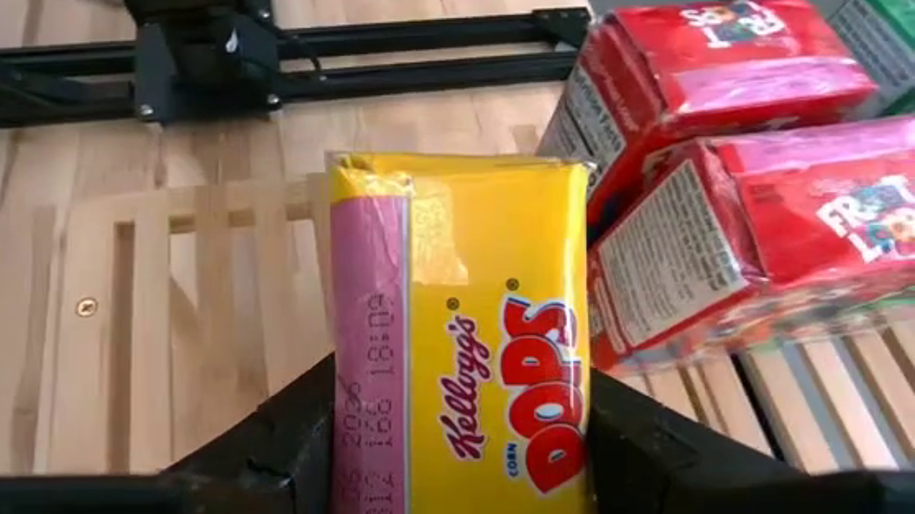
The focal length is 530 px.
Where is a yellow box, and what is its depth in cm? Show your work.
Location: (464, 388)
Opposite edges: (338, 361), (589, 358)
Span in the image = sqrt((589 - 338)^2 + (361 - 358)^2) = 251 px
Physical span: about 3.5 cm
Depth = focal length * physical span / span in the image = 530 * 3.5 / 251 = 7.4 cm
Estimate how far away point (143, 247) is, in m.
0.24
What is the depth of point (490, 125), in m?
0.50
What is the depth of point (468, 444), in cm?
7.3
